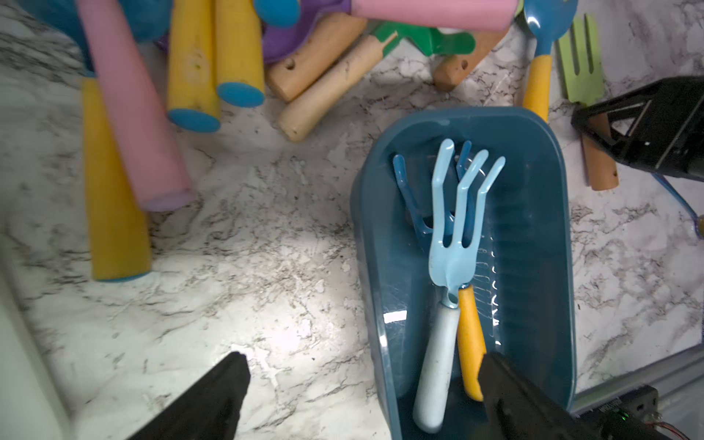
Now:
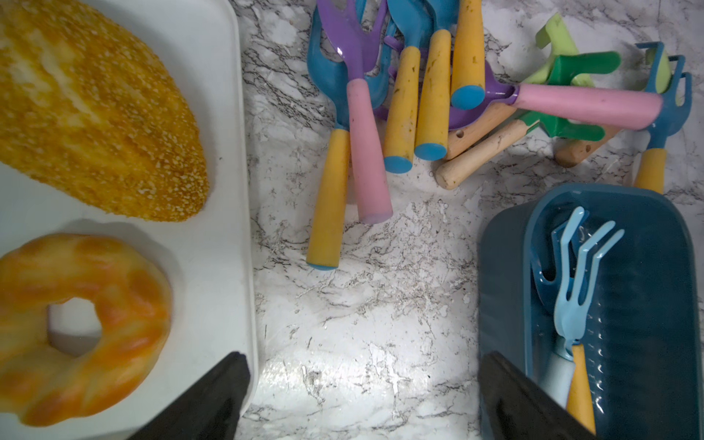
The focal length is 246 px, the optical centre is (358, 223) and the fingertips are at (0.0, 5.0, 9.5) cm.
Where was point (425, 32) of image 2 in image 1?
out of view
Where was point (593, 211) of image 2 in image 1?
[474, 141]
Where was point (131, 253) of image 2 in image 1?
out of view
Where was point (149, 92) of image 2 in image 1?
out of view
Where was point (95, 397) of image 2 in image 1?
out of view
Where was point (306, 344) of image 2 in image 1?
[141, 369]
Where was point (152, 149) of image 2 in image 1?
out of view
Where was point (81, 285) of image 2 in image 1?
out of view
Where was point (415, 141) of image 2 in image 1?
[214, 82]
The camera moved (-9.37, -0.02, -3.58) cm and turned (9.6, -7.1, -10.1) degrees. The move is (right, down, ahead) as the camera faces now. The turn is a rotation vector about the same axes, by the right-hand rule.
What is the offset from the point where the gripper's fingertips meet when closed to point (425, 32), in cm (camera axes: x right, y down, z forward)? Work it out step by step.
In image 1: out of view, so can't triangulate
Estimated depth: about 21.5 cm
Right of the camera: about 5.8 cm
Down from the camera: about -15.7 cm
From the fingertips = (right, down, depth) - fingertips = (5.8, -15.7, 21.5) - (0.0, 5.0, 9.5) = (5.8, -20.7, 12.0) cm
If I closed now, would that point be between the fingertips? no
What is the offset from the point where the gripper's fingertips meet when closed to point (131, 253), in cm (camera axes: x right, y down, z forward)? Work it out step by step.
In image 1: out of view, so can't triangulate
Estimated depth: about 15.8 cm
Right of the camera = (x - centre x) * depth / focal length = (131 - 358) * 15.8 / 246 = -14.6 cm
Down from the camera = (y - centre y) * depth / focal length = (253 - 223) * 15.8 / 246 = 1.9 cm
From the fingertips = (right, down, depth) - fingertips = (-14.6, 1.9, 15.8) - (0.0, 5.0, 9.5) = (-14.6, -3.1, 6.3) cm
If I closed now, would that point be between the fingertips? no
